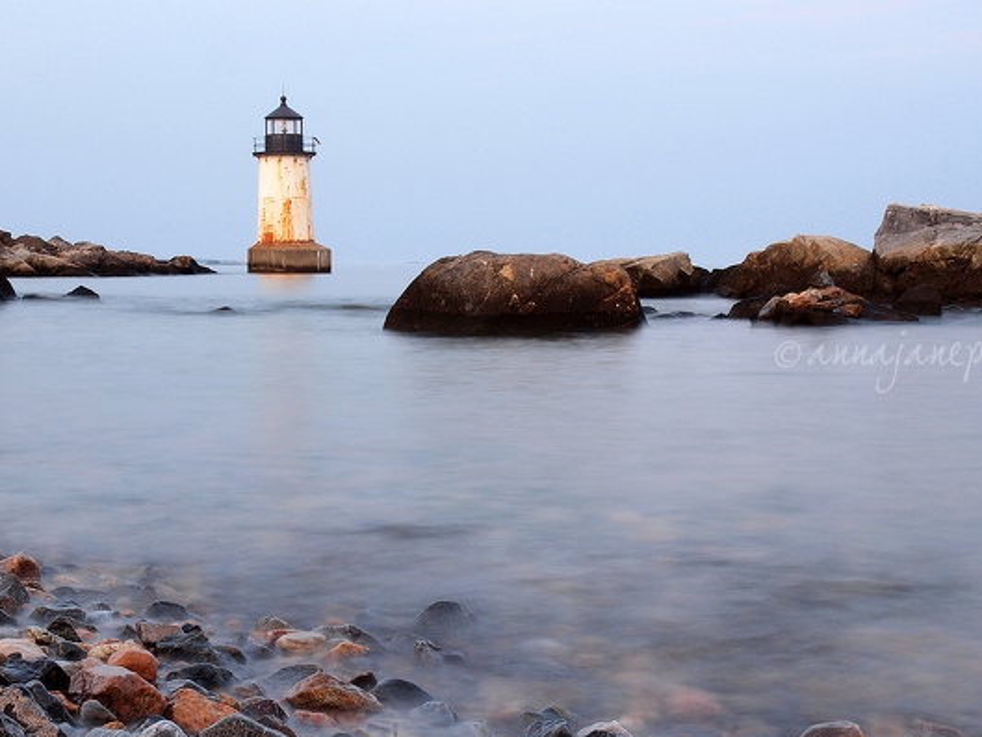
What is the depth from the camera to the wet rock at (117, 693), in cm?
317.2
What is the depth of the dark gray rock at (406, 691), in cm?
341.6
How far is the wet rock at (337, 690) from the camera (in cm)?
330.5
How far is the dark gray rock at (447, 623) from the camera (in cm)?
412.9
